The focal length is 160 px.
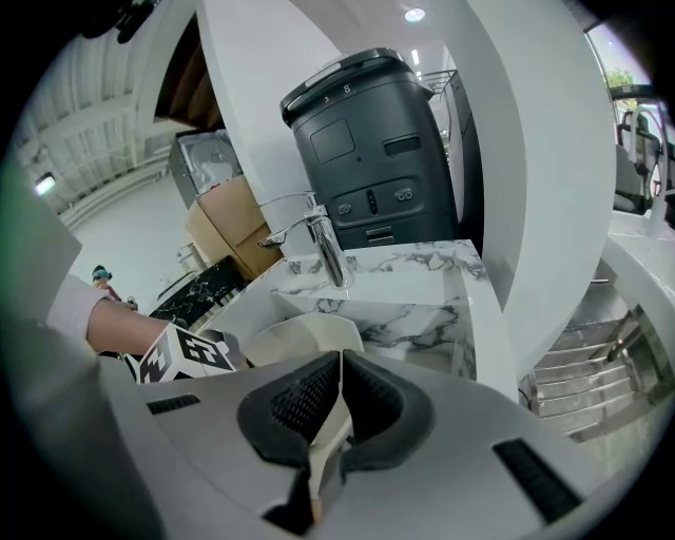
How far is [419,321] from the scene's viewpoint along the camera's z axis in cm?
22.1

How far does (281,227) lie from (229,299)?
1.422 feet

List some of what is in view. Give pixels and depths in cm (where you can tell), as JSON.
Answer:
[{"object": "black appliance", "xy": [368, 149], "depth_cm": 44.9}, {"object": "marble counter", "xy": [422, 290], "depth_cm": 22.4}, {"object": "chrome faucet", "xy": [322, 245], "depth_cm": 25.8}, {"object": "handle", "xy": [328, 438]}]

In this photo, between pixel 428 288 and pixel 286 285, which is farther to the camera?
pixel 286 285

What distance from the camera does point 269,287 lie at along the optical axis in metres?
0.39

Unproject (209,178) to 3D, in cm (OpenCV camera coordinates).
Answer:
(-117.9, -83.9, 106.0)

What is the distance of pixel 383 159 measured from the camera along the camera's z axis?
0.46m

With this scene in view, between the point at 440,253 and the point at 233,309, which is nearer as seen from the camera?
the point at 440,253

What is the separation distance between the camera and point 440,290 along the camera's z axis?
21.0cm

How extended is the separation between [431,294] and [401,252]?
89 millimetres

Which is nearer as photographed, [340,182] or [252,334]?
[252,334]

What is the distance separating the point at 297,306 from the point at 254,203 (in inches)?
24.89

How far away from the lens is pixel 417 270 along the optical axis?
0.26m

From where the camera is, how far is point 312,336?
1.067 feet

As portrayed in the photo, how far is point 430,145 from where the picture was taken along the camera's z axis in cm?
39.2

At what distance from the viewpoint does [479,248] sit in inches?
25.53

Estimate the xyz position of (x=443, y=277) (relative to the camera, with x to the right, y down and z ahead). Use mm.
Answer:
(160, 8, 227)

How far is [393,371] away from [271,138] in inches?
38.49
